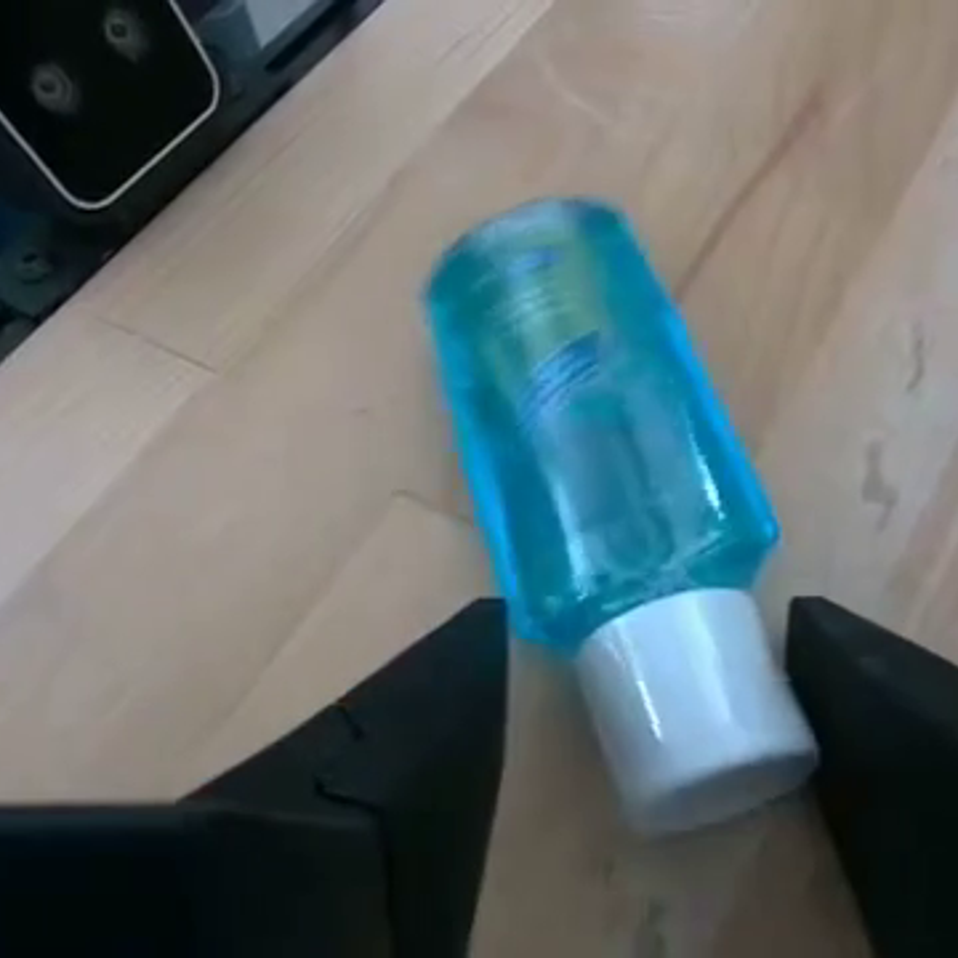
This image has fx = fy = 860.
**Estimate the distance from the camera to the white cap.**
Around 9.1 centimetres

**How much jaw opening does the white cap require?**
Around 2.2 centimetres

